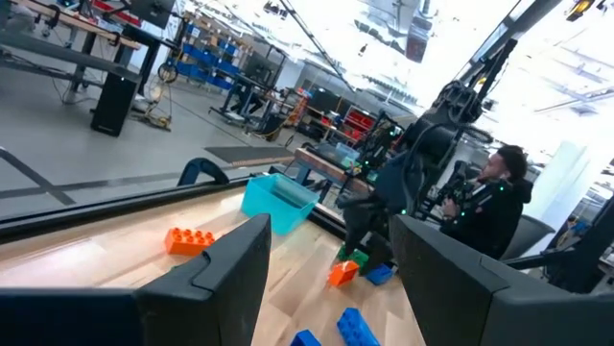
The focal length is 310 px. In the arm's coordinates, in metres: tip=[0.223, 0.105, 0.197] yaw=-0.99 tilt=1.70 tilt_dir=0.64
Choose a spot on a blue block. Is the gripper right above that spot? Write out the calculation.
Blue block: pixel (355, 331)
Where the gripper would land: below the image
Error right in the image ≈ 0.149 m
Error up in the image ≈ 0.251 m
Image right, in the arm's axes = (cos(yaw), sin(yaw)) = (cos(-0.99), sin(-0.99)) = (0.549, -0.836)
Image up, in the arm's axes = (-sin(yaw), cos(yaw)) = (0.836, 0.549)
Move = error right × image right + error up × image up = 0.149 × (0.549, -0.836) + 0.251 × (0.836, 0.549) = (0.292, 0.013) m
Goal = tip + move = (0.223, 0.105) + (0.292, 0.013) = (0.515, 0.118) m
Distance to move = √(0.292² + 0.013²) = 0.292 m
Lined up (within 0.02 m)? 0.292 ≥ 0.02, so no
